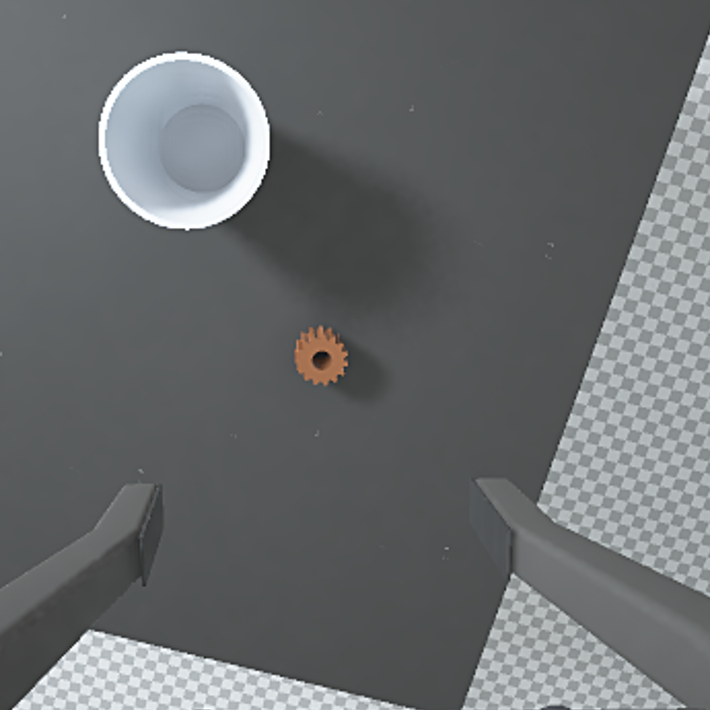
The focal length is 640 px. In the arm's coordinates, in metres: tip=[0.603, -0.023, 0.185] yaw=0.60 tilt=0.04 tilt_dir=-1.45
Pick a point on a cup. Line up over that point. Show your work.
Cup: at (184, 140)
Spot straight below the gripper: (291, 295)
Offset right in the picture ≈ -0.060 m
Offset up in the picture ≈ 0.092 m
Picture right, in the arm's axes = (cos(yaw), sin(yaw)) = (cos(0.60), sin(0.60)) = (0.825, 0.565)
Picture up, in the arm's axes = (-sin(yaw), cos(yaw)) = (-0.565, 0.825)
Move = offset right * picture right + offset up * picture up = -0.060 * (0.825, 0.565) + 0.092 * (-0.565, 0.825) = (-0.101, 0.042) m
New position = tip + move = (0.603, -0.023) + (-0.101, 0.042) = (0.502, 0.019) m
Length of the move = sqrt((-0.101)^2 + 0.042^2) = 0.109 m
Lined up to begin with (within 0.02 m)? 0.109 >= 0.02, so no
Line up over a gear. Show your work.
Gear: at (326, 363)
Spot straight below the gripper: (291, 295)
Offset right in the picture ≈ 0.020 m
Offset up in the picture ≈ -0.038 m
Picture right, in the arm's axes = (cos(yaw), sin(yaw)) = (cos(0.60), sin(0.60)) = (0.825, 0.565)
Picture up, in the arm's axes = (-sin(yaw), cos(yaw)) = (-0.565, 0.825)
Move = offset right * picture right + offset up * picture up = 0.020 * (0.825, 0.565) + (-0.038) * (-0.565, 0.825) = (0.038, -0.020) m
New position = tip + move = (0.603, -0.023) + (0.038, -0.020) = (0.641, -0.043) m
Length of the move = sqrt(0.038^2 + (-0.020)^2) = 0.043 m
Lined up to begin with (within 0.02 m)? 0.043 >= 0.02, so no
